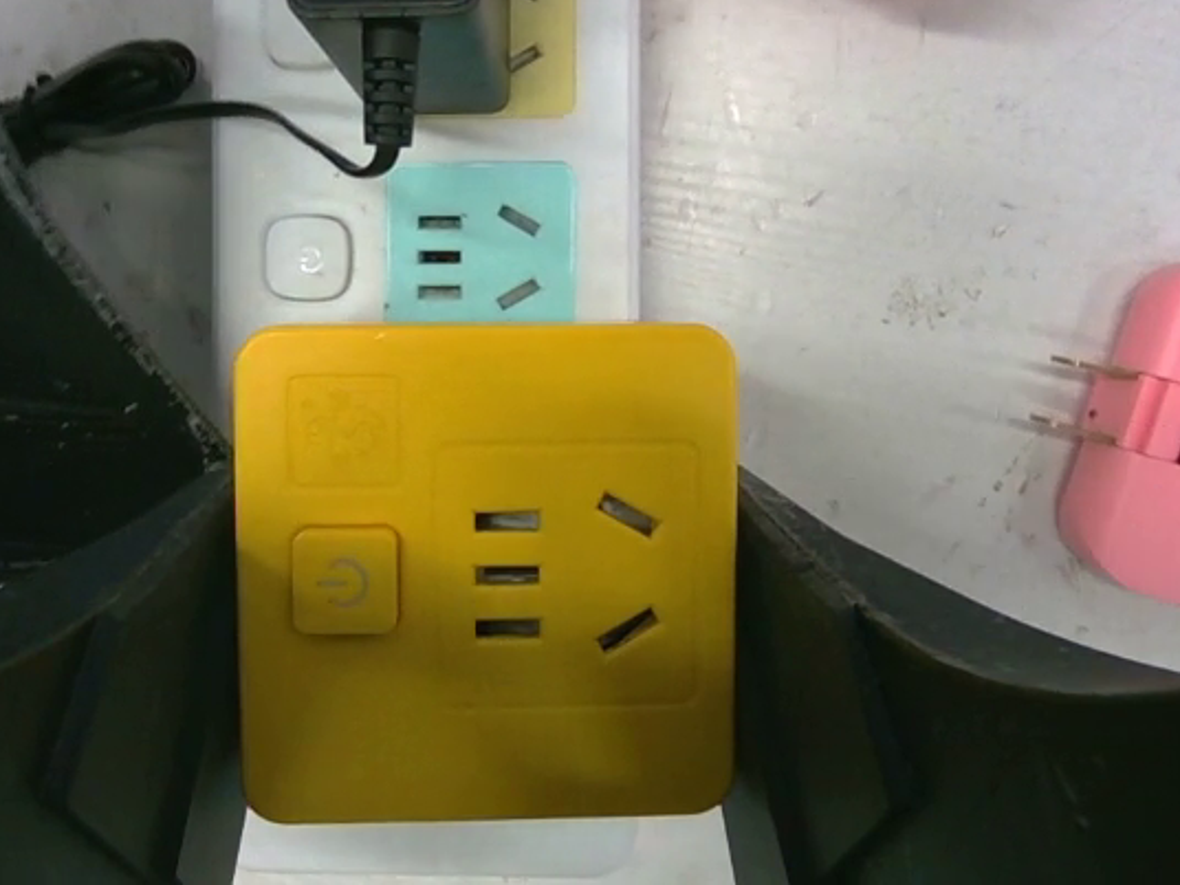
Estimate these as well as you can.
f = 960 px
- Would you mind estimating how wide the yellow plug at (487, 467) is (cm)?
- Approximately 5.6 centimetres.
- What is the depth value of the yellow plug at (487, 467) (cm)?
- Maybe 10.9 centimetres.
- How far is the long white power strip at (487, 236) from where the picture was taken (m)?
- Somewhere near 0.173 metres.
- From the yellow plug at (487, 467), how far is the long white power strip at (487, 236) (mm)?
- I get 72 millimetres.
